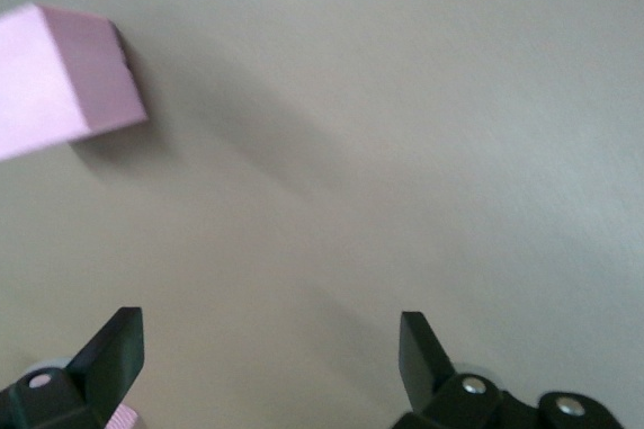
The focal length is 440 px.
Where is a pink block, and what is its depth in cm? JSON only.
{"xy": [43, 79], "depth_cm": 20.7}
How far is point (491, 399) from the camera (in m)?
0.100
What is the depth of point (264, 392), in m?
0.300
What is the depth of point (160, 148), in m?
0.270
